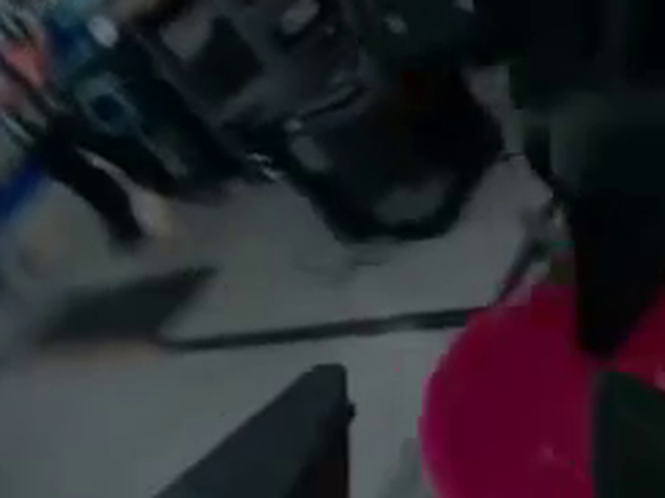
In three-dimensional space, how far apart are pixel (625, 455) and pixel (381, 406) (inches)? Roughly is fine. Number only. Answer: 88
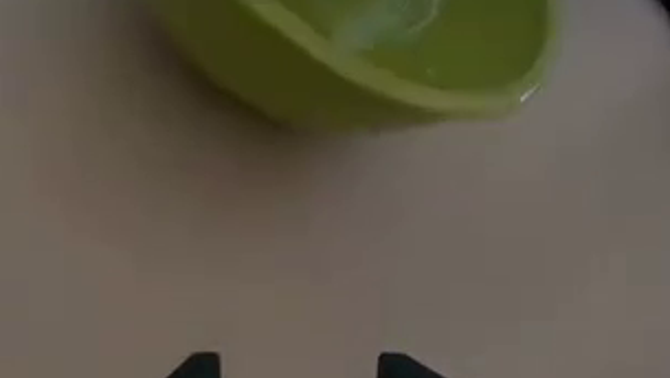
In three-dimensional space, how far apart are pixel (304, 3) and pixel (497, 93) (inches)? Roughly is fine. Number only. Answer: 4
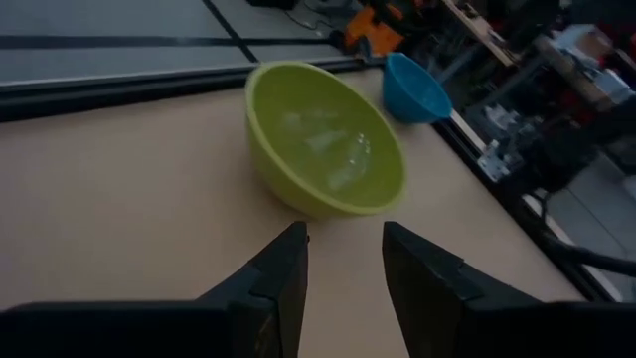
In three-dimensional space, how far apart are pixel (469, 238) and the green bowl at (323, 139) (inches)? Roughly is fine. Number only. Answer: 12
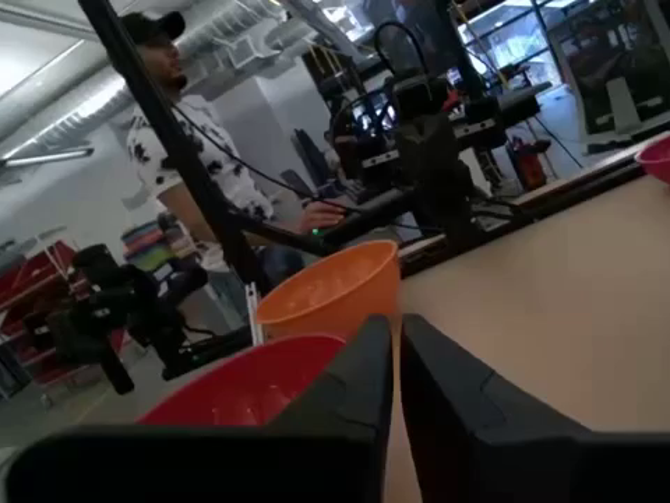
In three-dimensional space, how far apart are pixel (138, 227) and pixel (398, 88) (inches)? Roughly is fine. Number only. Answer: 71
